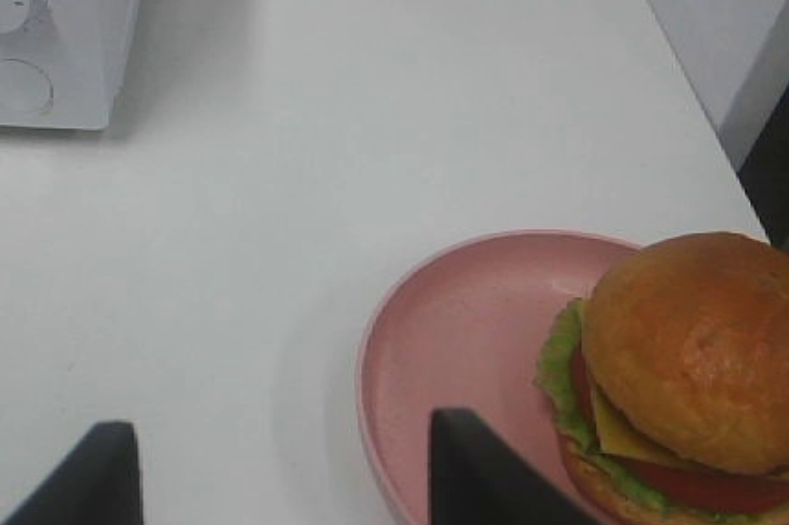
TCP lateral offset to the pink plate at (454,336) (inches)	3.6 right
